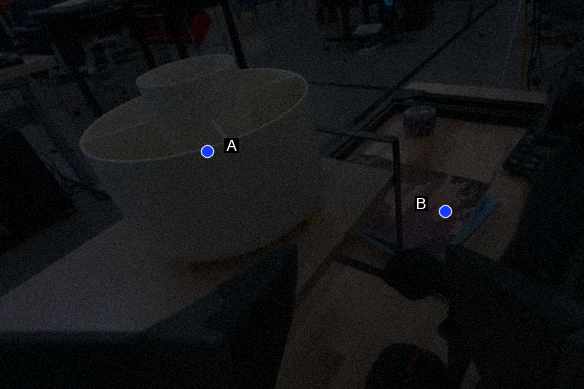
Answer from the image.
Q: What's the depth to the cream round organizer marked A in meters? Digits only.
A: 0.181
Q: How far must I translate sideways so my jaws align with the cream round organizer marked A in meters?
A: left by 0.079
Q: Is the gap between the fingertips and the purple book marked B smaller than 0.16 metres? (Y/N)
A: N
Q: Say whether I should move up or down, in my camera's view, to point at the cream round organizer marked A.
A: up
